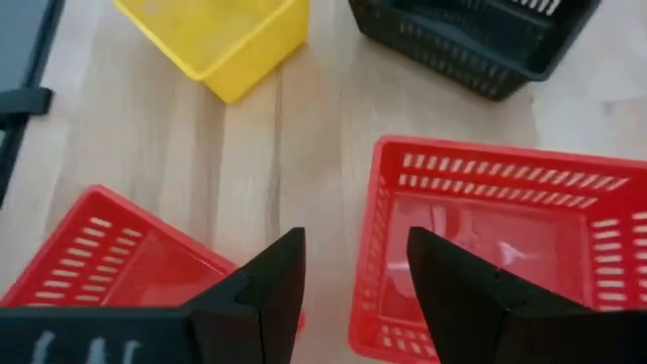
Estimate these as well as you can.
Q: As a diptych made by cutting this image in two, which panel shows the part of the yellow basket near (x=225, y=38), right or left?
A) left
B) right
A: A
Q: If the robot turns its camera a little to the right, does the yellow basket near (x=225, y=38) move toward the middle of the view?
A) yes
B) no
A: B
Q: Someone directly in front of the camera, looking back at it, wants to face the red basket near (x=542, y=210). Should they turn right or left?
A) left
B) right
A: A
